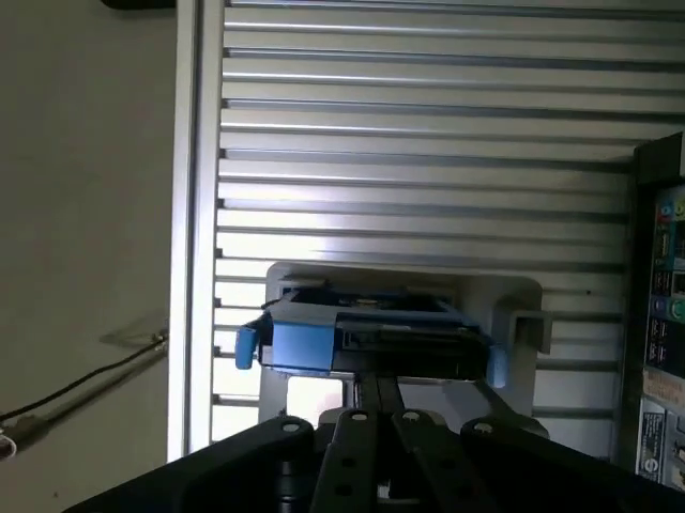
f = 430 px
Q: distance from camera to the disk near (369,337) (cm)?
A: 18.3 centimeters.
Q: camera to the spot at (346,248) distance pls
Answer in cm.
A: 33.5 centimeters.
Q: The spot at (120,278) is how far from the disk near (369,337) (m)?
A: 1.153 meters.
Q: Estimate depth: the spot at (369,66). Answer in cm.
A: 33.0 centimeters.
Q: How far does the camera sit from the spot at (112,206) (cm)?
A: 115.5 centimeters.
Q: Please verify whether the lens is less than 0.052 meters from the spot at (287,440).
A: No.
